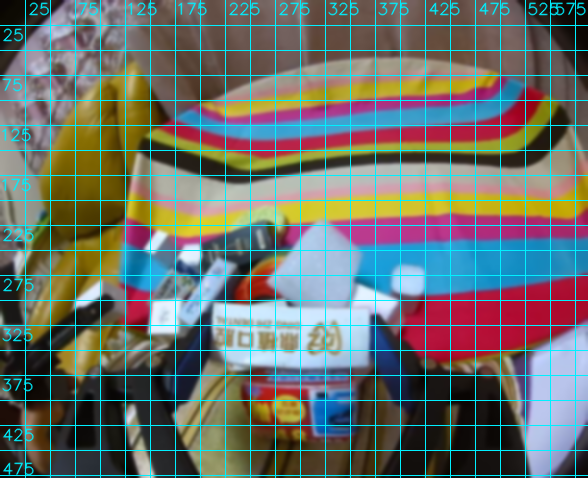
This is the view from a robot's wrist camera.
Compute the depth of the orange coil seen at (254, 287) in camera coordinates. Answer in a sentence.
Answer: Looking through the camera, the orange coil seen at (254, 287) is about 0.176 metres away.
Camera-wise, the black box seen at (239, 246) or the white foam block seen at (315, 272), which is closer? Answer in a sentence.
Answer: For the black box seen at (239, 246) versus the white foam block seen at (315, 272), closer to the camera is the white foam block.
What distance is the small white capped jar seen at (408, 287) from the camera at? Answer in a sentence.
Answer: Looking through the camera, the small white capped jar seen at (408, 287) is about 0.147 metres away.
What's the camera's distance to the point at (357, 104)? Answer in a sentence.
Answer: Seen from the camera, the point at (357, 104) lies at a depth of 0.432 metres.
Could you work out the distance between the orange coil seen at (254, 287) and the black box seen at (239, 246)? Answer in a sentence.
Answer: The distance separating the orange coil seen at (254, 287) and the black box seen at (239, 246) is roughly 0.065 metres.
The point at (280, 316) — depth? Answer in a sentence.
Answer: In camera coordinates, the point at (280, 316) has a depth of 0.103 metres.
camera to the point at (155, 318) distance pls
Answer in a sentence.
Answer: Measured from the camera, the point at (155, 318) is 0.198 metres away.
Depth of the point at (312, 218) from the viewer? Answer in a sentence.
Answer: The distance from the camera to the point at (312, 218) comes out to 0.286 metres.
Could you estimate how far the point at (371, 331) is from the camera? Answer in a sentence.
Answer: Along the camera's viewing axis, the point at (371, 331) is 0.100 metres out.
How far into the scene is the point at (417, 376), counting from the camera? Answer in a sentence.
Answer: Relative to the camera, the point at (417, 376) sits at a depth of 0.063 metres.
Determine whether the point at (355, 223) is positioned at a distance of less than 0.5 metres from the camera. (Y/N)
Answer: Y
